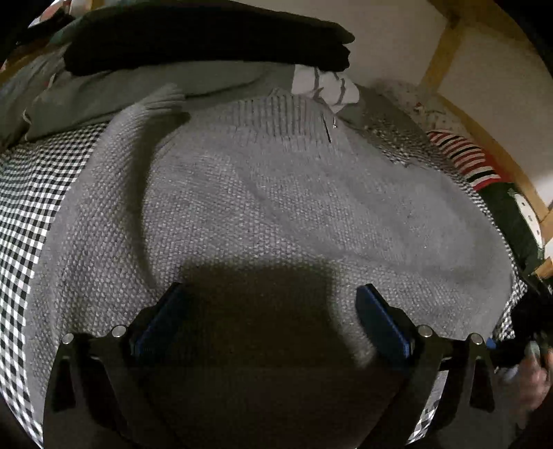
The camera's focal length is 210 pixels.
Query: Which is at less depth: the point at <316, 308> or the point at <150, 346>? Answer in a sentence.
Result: The point at <150, 346> is closest.
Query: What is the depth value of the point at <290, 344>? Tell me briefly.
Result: 0.098 metres or so.
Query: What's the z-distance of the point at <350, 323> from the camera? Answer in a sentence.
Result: The depth is 0.107 metres.
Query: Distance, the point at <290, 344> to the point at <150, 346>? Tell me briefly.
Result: Best guess: 0.067 metres.
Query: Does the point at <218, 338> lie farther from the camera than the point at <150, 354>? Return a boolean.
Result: True
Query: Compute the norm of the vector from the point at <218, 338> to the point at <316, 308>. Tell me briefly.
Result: Looks like 0.056 metres.
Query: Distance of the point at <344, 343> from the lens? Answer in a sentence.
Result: I'd estimate 0.100 metres.
